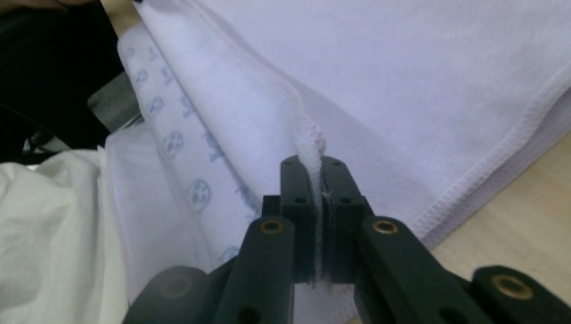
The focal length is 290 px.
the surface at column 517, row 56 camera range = 5.9in.
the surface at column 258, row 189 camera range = 5.5in.
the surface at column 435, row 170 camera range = 4.9in.
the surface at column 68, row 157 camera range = 11.8in.
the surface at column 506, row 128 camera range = 4.7in.
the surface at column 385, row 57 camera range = 7.4in.
